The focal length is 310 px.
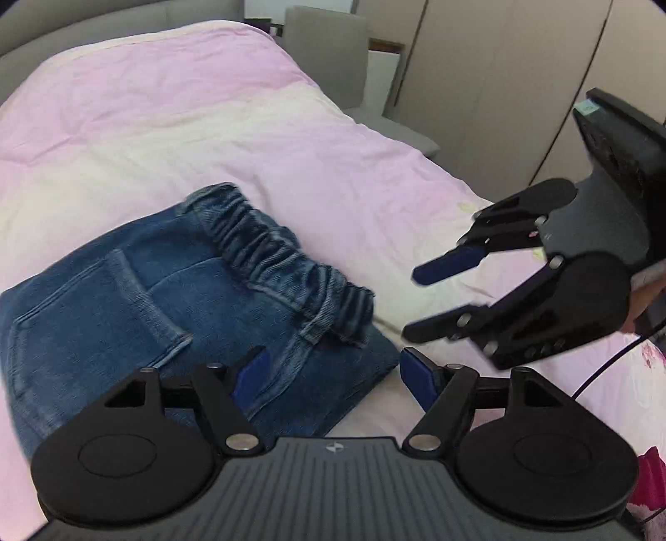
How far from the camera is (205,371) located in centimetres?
9.3

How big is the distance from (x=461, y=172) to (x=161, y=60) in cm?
141.9

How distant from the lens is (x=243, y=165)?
400 millimetres

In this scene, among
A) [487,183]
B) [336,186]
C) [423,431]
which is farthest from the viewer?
[487,183]

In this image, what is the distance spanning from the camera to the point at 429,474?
5.0 cm

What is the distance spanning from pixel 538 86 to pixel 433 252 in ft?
4.079

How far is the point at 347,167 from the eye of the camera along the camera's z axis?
1.429 ft

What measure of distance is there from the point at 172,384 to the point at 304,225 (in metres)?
0.279

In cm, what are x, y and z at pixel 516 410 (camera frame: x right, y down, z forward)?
(4.7, 3.4, 6.5)

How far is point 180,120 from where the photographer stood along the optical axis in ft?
1.506

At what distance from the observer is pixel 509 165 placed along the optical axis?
1.249 m

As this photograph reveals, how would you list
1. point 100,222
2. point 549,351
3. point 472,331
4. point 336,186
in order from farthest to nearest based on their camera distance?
point 336,186 > point 100,222 > point 472,331 > point 549,351

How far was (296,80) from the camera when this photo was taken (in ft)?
2.116

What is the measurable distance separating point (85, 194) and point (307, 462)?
1.469 ft

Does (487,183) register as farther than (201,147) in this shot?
Yes

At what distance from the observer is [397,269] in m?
0.334

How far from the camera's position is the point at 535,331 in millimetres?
136

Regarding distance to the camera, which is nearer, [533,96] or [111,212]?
[111,212]

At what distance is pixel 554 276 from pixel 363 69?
121.7 cm

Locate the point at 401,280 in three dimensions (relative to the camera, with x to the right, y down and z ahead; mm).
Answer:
(70, 2, 325)

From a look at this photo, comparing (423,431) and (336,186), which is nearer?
(423,431)

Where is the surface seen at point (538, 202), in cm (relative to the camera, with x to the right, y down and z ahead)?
(13.4, -5.0, 16.9)

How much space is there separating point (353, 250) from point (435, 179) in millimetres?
238
